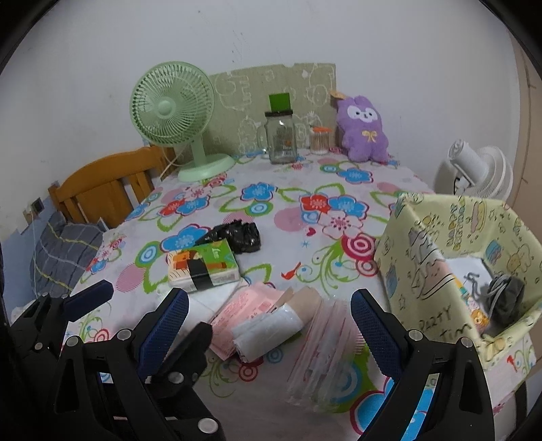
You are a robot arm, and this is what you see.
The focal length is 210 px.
The small cup near (320, 141) further away than the purple plush near (364, 131)? Reply YES or NO.
YES
Which of these is closer to the viewer: the green fan near (176, 115) or the black bag near (239, 236)? Tell me briefly.
It's the black bag.
Between pixel (116, 97) and the white roll near (268, 331), which is at greater depth? Tell me briefly.
Pixel (116, 97) is the farther one.
Does the pink packet near (237, 314) sit beyond the 8 cm mark from the camera? Reply YES or NO.
YES
Please give distance of the pink packet near (237, 314) from the small cup near (320, 141). Tell me briefly.
Roughly 51.0 cm.
